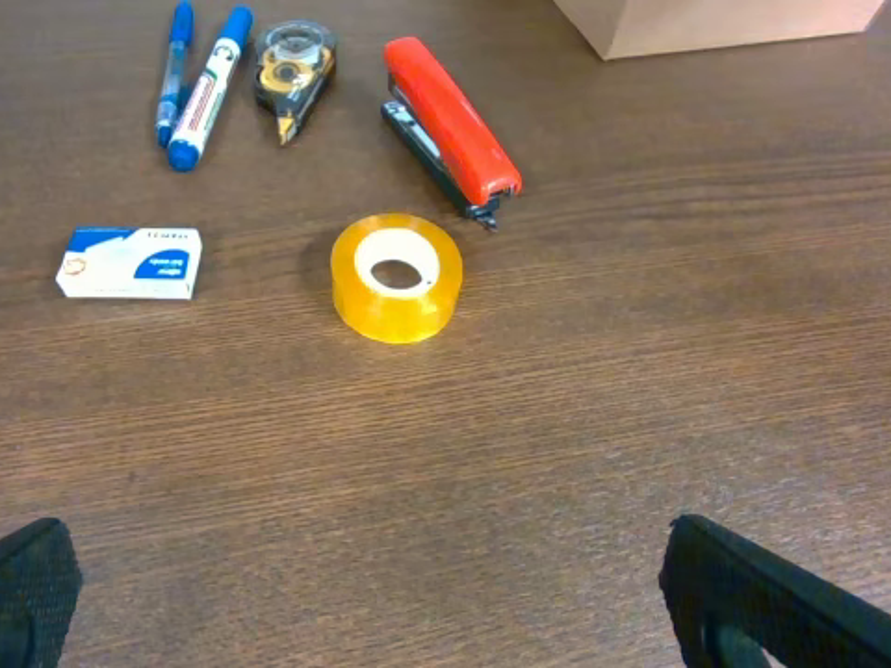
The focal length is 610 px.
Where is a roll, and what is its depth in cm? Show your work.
Location: (396, 314)
Endpoints: (333, 278), (461, 278)
Span in the image = 461 − 333 = 128 px
Real span ≈ 5.1 cm
Distance = focal length × real span ÷ span in the image = 610 × 5.1 ÷ 128 = 24.3 cm
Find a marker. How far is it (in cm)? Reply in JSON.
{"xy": [193, 130], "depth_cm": 29.3}
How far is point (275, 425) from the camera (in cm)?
22.2
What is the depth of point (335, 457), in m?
0.216
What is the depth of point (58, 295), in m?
0.252
